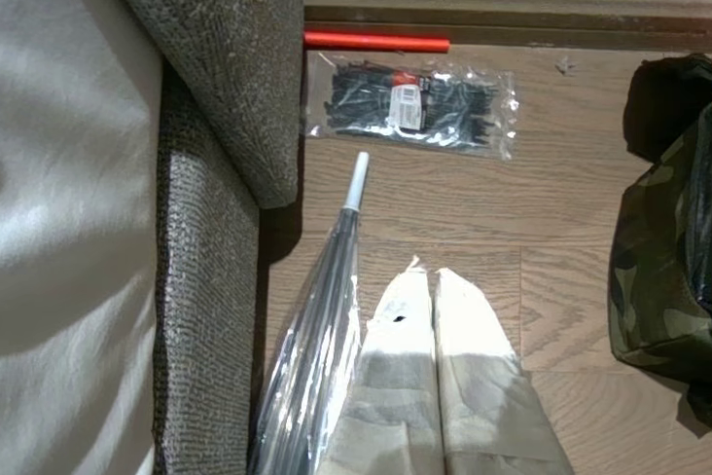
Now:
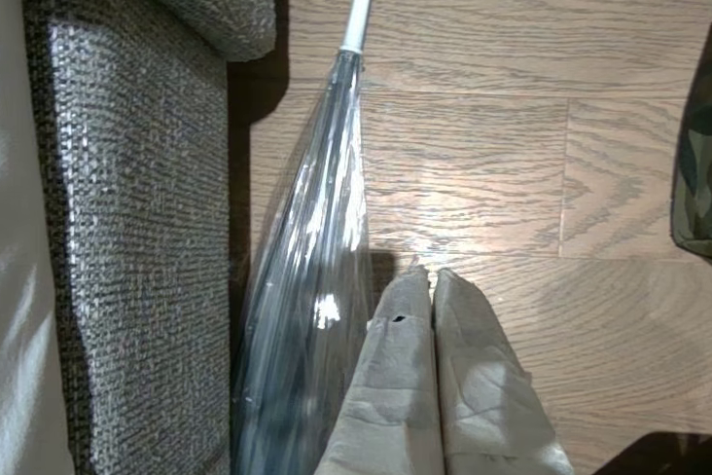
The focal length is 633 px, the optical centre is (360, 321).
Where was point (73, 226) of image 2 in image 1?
[170, 276]
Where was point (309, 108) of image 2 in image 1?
[317, 252]
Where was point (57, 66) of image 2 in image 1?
[173, 178]
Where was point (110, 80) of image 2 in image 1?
[201, 190]
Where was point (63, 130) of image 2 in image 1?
[171, 216]
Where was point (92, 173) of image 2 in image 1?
[185, 245]
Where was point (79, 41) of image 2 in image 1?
[186, 165]
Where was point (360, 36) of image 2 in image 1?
[358, 199]
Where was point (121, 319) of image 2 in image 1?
[190, 350]
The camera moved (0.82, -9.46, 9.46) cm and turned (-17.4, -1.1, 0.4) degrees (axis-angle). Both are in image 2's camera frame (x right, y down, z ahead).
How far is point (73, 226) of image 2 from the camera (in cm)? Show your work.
Match in image 1: (170, 276)
Lens distortion: small
Corrected for the turn = (170, 276) rotated by (17.4, 1.1, -0.4) degrees = (169, 74)
Disparity in y = 74 − 226 = -152 px
Pixels from centre = 74 − 321 = -247 px
Depth = (focal length × move down − pixels from centre × move ahead) / disparity = (633 × (-9.46) − (-247) × 9.46) / (-152) = (-5988.18 − (-2336.62)) / (-152) = -3651.56 / (-152) = 24.0 cm
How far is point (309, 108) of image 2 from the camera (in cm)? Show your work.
Match in image 1: (317, 252)
Lens distortion: small
Corrected for the turn = (317, 252) rotated by (17.4, 1.1, -0.4) degrees = (325, 45)
Disparity in y = 45 − 108 = -63 px
Pixels from centre = 45 − 321 = -276 px
Depth = (focal length × move down − pixels from centre × move ahead) / disparity = (633 × (-9.46) − (-276) × 9.46) / (-63) = (-5988.18 − (-2610.96)) / (-63) = -3377.22 / (-63) = 53.6 cm
